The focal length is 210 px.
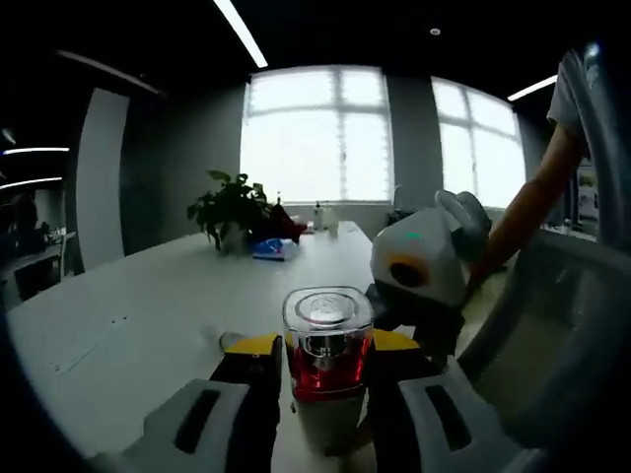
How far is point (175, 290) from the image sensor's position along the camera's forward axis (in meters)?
0.43

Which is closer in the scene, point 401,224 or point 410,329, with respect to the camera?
point 401,224

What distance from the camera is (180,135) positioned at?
6.994 ft

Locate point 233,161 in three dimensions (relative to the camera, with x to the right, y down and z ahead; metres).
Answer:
(-1.034, -0.901, 2.229)

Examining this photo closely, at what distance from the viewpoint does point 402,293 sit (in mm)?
139

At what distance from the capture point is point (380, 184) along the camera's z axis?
2.28 meters

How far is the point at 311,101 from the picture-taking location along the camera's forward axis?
2.14 meters

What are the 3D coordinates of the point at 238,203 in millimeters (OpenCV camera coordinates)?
(-331, -134, 795)

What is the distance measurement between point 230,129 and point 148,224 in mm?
1806

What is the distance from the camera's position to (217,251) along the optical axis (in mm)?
835

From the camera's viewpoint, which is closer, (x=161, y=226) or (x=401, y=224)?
(x=401, y=224)

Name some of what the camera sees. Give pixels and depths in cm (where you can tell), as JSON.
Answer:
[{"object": "white desk", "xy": [128, 315]}, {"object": "potted plant", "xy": [231, 212], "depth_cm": 78.6}]

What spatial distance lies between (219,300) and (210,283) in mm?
113

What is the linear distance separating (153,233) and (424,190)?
12.011 ft

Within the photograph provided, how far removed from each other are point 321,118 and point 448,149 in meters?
1.61

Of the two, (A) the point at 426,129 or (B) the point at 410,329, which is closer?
(B) the point at 410,329

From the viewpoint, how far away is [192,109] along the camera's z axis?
6.837 feet

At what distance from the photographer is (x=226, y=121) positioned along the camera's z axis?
7.037 feet
